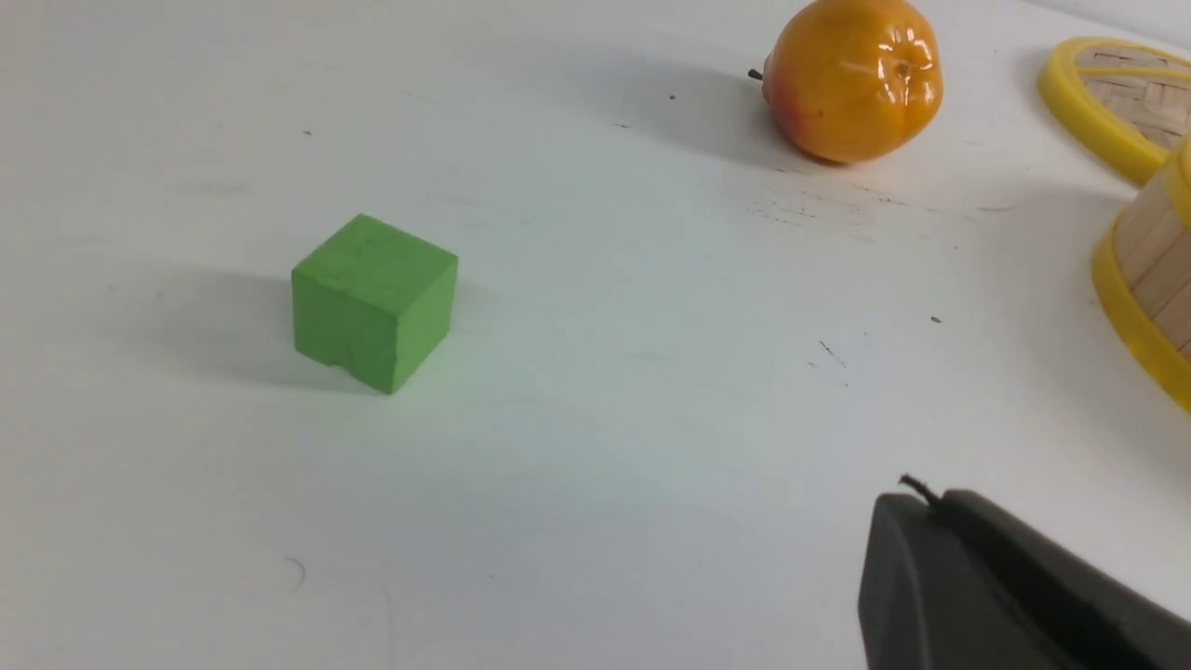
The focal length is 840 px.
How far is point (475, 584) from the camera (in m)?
0.217
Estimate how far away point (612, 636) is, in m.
0.215
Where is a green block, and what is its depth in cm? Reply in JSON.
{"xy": [374, 280], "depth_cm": 24.1}
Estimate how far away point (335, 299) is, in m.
0.237
